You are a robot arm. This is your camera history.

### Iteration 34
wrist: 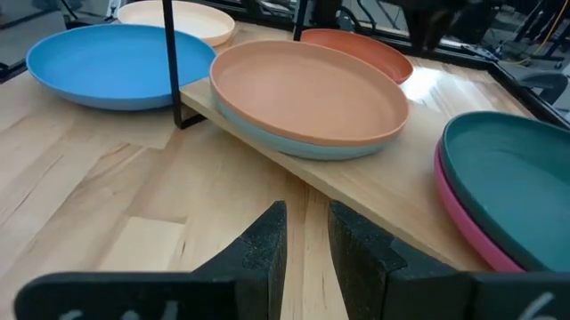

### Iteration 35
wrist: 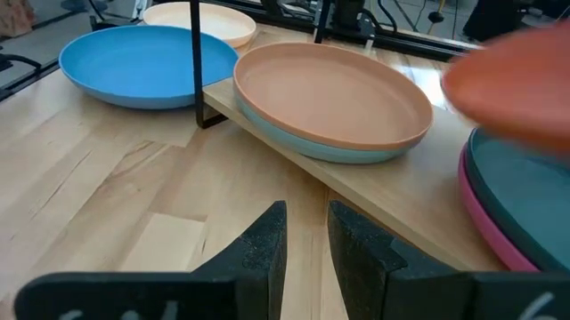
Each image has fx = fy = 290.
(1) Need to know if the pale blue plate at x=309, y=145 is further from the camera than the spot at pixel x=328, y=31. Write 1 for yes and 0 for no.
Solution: 0
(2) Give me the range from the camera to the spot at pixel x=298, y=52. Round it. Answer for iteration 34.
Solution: Relative to the camera, the spot at pixel x=298, y=52 sits at a depth of 34 cm.
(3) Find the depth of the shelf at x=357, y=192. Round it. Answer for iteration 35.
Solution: The camera sees the shelf at x=357, y=192 at a depth of 20 cm.
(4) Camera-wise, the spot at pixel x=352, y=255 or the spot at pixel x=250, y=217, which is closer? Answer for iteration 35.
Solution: Between the spot at pixel x=352, y=255 and the spot at pixel x=250, y=217, the lens is nearest to the spot at pixel x=352, y=255.
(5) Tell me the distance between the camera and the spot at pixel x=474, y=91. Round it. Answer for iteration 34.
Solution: The spot at pixel x=474, y=91 is at a depth of 50 cm.
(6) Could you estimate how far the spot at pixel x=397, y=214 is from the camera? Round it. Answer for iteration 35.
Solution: The distance between the lens and the spot at pixel x=397, y=214 is 19 cm.
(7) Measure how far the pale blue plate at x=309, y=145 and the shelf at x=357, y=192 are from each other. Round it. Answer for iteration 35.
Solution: The shelf at x=357, y=192 lies at a distance from the pale blue plate at x=309, y=145 of about 5 cm.
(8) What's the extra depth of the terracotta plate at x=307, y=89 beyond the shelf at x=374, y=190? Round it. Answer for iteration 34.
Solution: The distance from the camera to the terracotta plate at x=307, y=89 minus the distance to the shelf at x=374, y=190 comes out to 9 cm.
